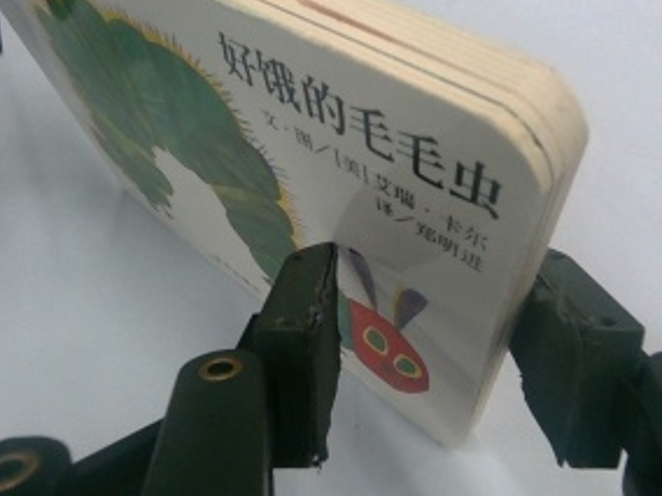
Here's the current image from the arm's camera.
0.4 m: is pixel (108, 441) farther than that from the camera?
Nope.
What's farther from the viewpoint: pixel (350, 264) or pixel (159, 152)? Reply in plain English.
Of the two, pixel (350, 264) and pixel (159, 152), the farther is pixel (159, 152).
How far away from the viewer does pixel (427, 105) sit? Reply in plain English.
The camera is separated from pixel (427, 105) by 0.056 m.
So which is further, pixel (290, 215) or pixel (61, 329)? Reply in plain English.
Of pixel (290, 215) and pixel (61, 329), the one with the larger depth is pixel (61, 329).
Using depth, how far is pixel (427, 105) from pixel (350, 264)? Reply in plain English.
The distance separating pixel (427, 105) and pixel (350, 264) is roughly 0.044 m.
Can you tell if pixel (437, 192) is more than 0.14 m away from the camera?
Nope.
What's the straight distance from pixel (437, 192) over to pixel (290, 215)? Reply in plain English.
Straight-line distance, pixel (437, 192) to pixel (290, 215): 0.040 m.
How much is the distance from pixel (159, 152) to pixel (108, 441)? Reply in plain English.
From pixel (159, 152) to pixel (108, 441) it is 0.096 m.
